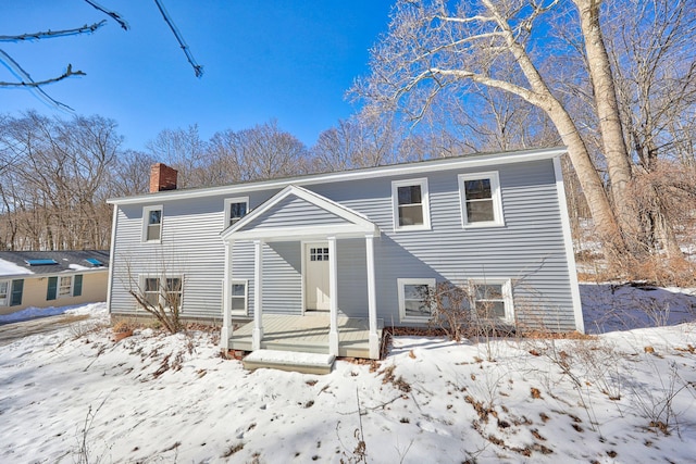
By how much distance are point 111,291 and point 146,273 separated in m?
1.91

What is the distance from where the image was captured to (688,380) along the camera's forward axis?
394 cm

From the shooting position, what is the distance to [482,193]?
717 centimetres

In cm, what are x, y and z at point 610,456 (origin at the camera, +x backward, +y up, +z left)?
(-284, -256, -298)

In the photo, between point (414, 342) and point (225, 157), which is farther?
point (225, 157)

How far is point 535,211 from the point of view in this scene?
667cm

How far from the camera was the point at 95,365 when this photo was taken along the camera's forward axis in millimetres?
6805

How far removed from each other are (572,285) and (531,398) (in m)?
3.81

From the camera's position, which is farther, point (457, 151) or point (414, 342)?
point (457, 151)

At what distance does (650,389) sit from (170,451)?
7185 mm

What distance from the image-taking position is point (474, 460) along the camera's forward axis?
3006mm

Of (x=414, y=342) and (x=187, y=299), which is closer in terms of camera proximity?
(x=414, y=342)

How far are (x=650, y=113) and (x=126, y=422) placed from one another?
22.1 metres

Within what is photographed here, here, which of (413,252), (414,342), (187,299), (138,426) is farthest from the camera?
(187,299)

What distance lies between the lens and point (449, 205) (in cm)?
724

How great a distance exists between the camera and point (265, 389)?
192 inches

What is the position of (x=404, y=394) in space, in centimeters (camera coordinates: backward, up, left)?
(-438, -286, -98)

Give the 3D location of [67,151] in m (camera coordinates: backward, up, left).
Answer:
(-22.77, 7.33, 25.51)

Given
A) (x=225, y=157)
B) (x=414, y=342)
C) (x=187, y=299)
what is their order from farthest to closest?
(x=225, y=157)
(x=187, y=299)
(x=414, y=342)

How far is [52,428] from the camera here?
14.6ft

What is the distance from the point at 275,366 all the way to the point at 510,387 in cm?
460

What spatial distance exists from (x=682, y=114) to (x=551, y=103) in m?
7.43

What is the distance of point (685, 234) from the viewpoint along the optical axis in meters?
7.43
